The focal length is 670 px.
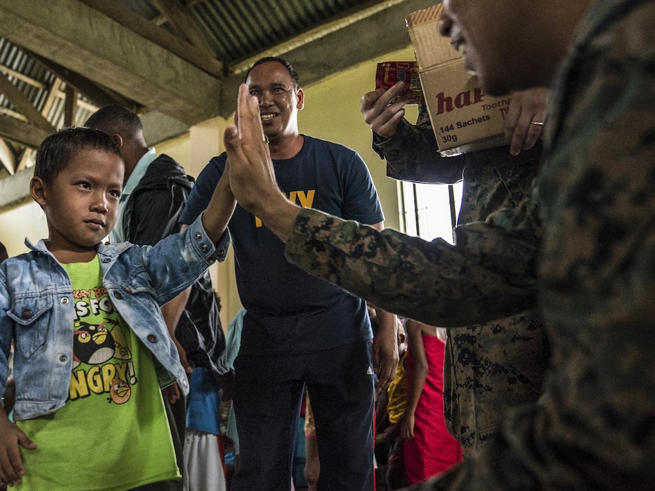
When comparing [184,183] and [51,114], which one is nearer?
[184,183]

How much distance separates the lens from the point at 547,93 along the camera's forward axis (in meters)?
1.30

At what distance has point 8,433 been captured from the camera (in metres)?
1.43

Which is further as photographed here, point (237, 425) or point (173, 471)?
point (237, 425)

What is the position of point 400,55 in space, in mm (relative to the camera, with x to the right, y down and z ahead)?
(622, -1615, 5752)

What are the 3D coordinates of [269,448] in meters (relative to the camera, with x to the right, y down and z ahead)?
(-0.17, 0.61, 2.01)

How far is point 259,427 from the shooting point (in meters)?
2.04

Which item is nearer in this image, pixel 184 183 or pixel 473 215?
pixel 473 215

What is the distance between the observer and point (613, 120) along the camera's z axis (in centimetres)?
48

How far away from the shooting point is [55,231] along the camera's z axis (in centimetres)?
174

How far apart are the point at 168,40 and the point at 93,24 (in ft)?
2.82

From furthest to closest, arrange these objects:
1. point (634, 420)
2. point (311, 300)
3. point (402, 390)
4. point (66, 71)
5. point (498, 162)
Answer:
point (66, 71)
point (402, 390)
point (311, 300)
point (498, 162)
point (634, 420)

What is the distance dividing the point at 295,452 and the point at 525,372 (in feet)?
9.06

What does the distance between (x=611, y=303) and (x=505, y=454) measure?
16 centimetres

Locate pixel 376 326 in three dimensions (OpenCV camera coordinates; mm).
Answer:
(206, 341, 2853)

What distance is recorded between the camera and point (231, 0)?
639 centimetres

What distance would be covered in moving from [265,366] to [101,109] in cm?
178

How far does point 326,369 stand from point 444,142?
2.81 ft

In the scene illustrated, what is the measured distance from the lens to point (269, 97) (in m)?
2.53

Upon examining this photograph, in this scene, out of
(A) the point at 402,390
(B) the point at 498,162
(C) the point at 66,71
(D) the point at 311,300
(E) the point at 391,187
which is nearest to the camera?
(B) the point at 498,162

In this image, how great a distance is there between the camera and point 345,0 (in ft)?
19.4

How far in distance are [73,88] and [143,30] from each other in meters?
1.95

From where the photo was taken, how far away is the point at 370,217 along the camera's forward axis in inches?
90.6
